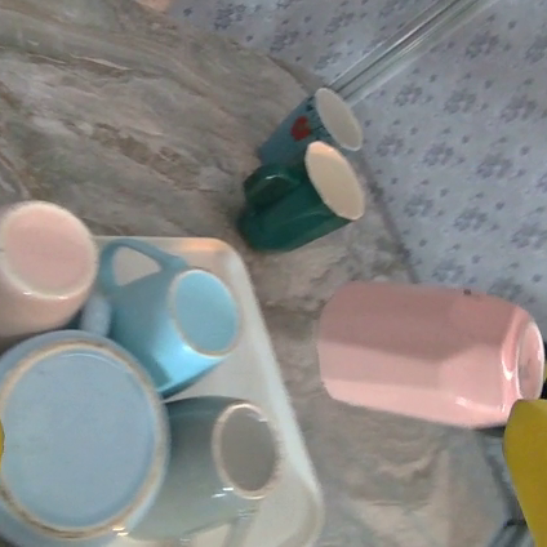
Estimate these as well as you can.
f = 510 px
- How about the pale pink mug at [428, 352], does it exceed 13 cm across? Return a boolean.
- False
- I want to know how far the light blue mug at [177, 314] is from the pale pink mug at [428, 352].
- 14.0 cm.
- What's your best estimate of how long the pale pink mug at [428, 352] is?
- 12.5 cm.
